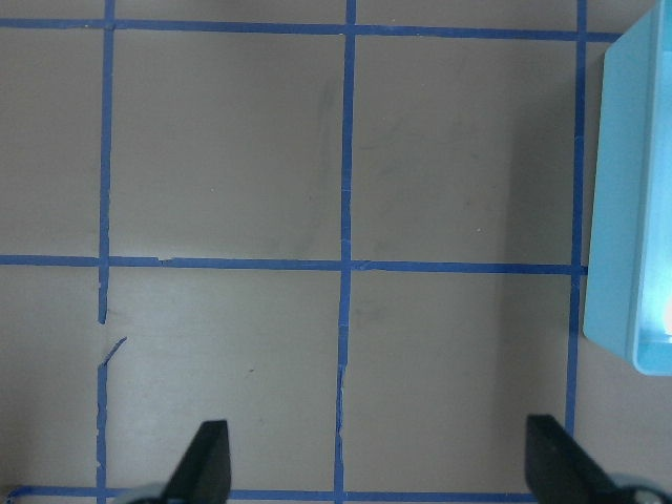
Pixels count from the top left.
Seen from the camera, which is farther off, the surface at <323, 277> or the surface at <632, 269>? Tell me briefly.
The surface at <323, 277> is the more distant one.

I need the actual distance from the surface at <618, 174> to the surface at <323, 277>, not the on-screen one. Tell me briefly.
About 298 mm, straight-line.

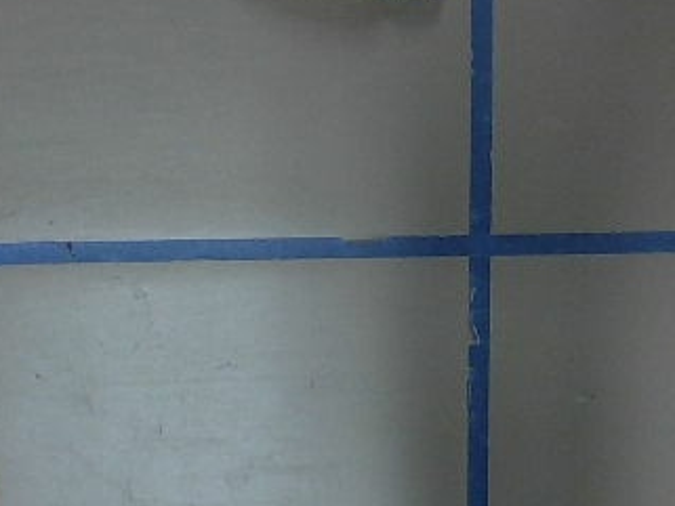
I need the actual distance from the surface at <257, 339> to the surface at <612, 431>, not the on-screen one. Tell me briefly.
About 177 mm, straight-line.

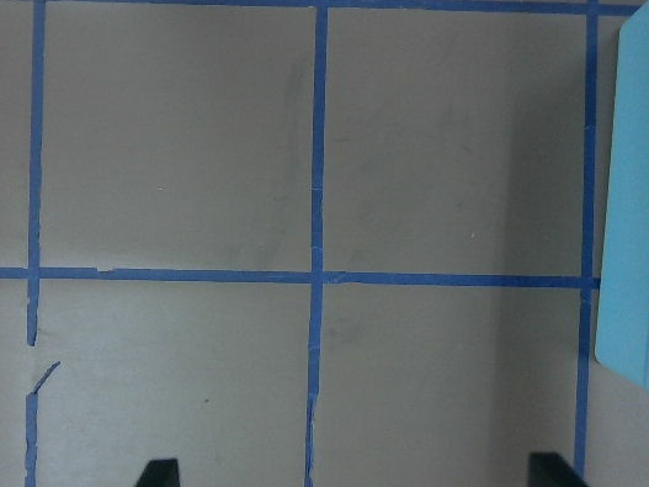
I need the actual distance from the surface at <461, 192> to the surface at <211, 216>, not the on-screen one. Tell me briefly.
About 220 mm, straight-line.

